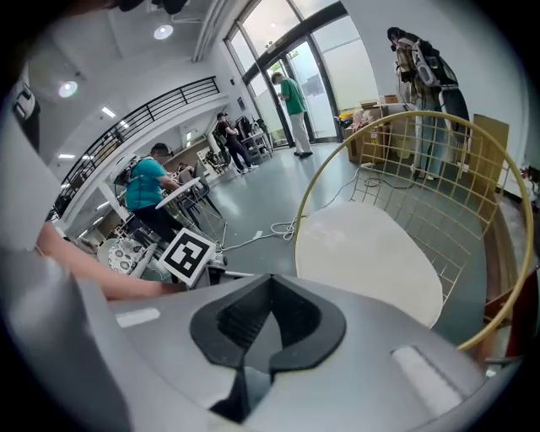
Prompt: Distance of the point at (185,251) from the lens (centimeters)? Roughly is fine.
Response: 15

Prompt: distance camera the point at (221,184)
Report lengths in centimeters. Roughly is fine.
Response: 323

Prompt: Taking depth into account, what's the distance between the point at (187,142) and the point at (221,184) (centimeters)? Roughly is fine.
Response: 370

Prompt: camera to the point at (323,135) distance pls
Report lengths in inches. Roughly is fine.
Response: 102

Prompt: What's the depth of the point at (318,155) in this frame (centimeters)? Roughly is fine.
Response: 219

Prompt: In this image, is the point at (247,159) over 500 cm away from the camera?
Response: No.

